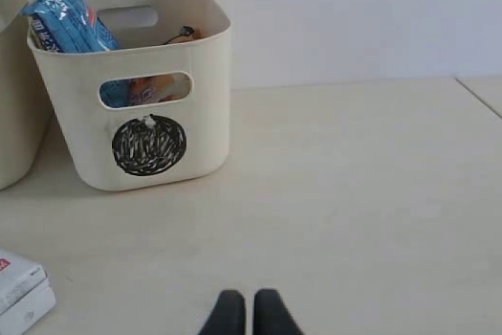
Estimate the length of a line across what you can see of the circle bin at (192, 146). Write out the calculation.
Actual span ~ 15.7 cm
Opposite edges: (47, 88), (229, 88)
Apparent span = 229 - 47 = 182 px
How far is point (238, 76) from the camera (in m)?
0.655
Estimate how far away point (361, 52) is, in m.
0.648
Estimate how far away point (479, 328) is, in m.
0.329
